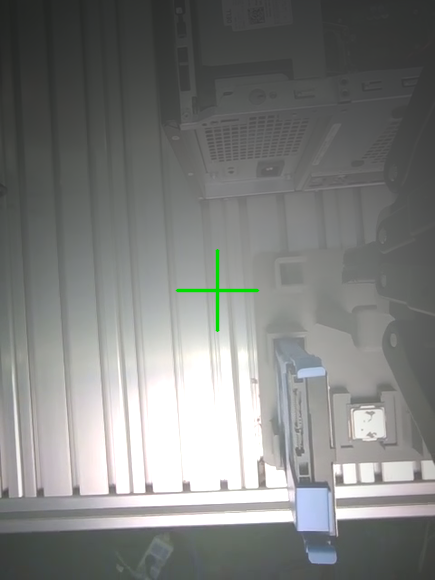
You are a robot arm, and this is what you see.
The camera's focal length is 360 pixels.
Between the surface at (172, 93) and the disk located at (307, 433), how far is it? 8.6 in
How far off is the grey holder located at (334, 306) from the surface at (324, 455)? 7.0 in
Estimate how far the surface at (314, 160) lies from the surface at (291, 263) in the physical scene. 3.9 in
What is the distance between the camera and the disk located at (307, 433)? 8.5 in
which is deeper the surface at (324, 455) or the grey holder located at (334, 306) The grey holder located at (334, 306)
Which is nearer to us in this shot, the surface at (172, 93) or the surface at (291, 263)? The surface at (172, 93)
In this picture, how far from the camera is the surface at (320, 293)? 14.4 in
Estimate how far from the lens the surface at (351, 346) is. 14.2 in
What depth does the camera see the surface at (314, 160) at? 11.2 in
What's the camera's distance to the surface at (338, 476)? 14.6 in
